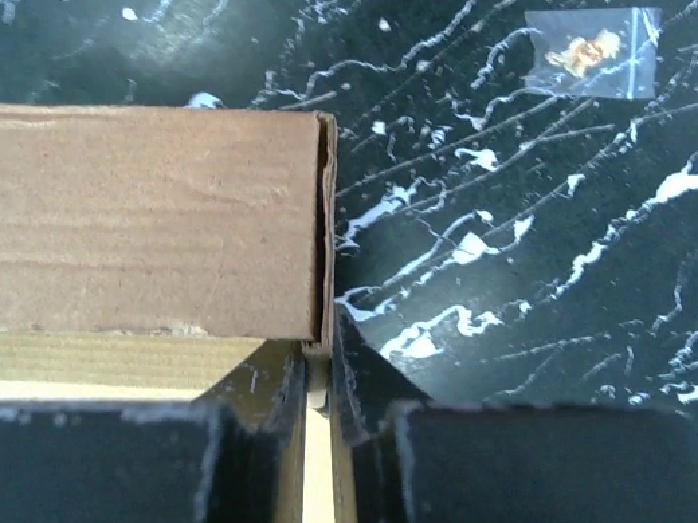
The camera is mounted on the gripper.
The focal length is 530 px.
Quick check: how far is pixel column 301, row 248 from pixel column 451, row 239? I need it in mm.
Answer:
About 193 millimetres.
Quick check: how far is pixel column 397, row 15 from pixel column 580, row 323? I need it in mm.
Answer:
About 190 millimetres.
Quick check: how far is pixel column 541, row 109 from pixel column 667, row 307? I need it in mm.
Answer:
About 130 millimetres.
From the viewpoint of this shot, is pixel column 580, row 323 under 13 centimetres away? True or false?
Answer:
False
